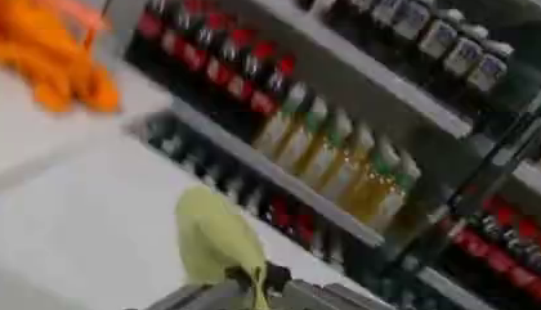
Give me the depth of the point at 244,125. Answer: ~114.6 cm
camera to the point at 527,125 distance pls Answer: ~99.2 cm
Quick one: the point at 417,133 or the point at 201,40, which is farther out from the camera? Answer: the point at 417,133
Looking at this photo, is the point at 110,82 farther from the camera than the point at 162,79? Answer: no
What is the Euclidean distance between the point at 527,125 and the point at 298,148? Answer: ~51.6 cm
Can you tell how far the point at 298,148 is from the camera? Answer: ~113.2 cm
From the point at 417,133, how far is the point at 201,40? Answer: ~75.4 cm
